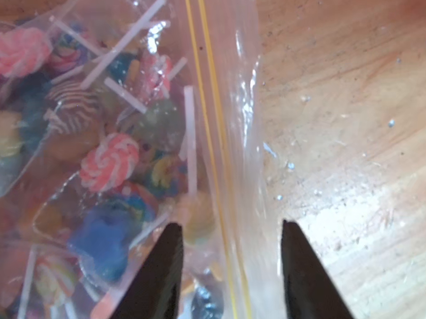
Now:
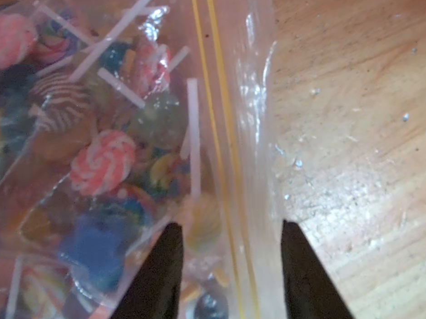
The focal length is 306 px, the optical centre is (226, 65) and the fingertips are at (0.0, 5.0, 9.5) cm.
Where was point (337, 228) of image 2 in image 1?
[327, 227]
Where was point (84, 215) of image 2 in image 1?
[91, 209]
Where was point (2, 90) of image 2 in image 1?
[21, 96]
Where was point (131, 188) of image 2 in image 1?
[134, 185]
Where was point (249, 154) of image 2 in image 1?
[238, 155]
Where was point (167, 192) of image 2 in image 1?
[167, 190]
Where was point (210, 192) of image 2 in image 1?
[205, 191]
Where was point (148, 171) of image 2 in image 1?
[150, 170]
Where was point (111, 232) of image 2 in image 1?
[116, 225]
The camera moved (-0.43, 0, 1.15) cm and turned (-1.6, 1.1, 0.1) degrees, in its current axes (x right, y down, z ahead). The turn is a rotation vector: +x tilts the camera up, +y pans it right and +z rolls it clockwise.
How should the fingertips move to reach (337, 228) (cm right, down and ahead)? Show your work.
Match in image 1: (327, 227)
Lens distortion: small
Corrected for the turn = (327, 227) rotated by (1.6, -1.1, -0.1) degrees = (319, 215)
Shift in x = 319 - 337 = -18 px
Pixels from centre = 319 - 226 = 93 px
Depth = (focal length × move right - pixels from centre × move ahead) / shift = (306 × (-0.43) - 93 × 1.15) / (-18) = (-131.58 - 106.95) / (-18) = -238.53 / (-18) = 13.3 cm
Right of the camera ≈ 4.8 cm
Down from the camera ≈ 6.6 cm
Offset = (right, down, depth) - fingertips = (4.8, 6.6, 13.3) - (0.0, 5.0, 9.5) = (4.8, 1.6, 3.8) cm
Would the fingertips close on that exact spot? no
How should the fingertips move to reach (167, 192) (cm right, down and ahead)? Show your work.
Match in image 1: (167, 190)
Lens distortion: small
Corrected for the turn = (167, 190) rotated by (1.6, -1.1, -0.1) degrees = (162, 181)
Shift in y = 181 - 192 = -11 px
Pixels from centre = 181 - 65 = 116 px
Depth = (focal length × move down - pixels from centre × move ahead) / shift = (306 × 0 - 116 × 1.15) / (-11) = (0 - 133.4) / (-11) = -133.4 / (-11) = 12.1 cm
Right of the camera ≈ -2.3 cm
Down from the camera ≈ 4.7 cm
Offset = (right, down, depth) - fingertips = (-2.3, 4.7, 12.1) - (0.0, 5.0, 9.5) = (-2.3, -0.3, 2.6) cm
Would the fingertips close on that exact spot? no
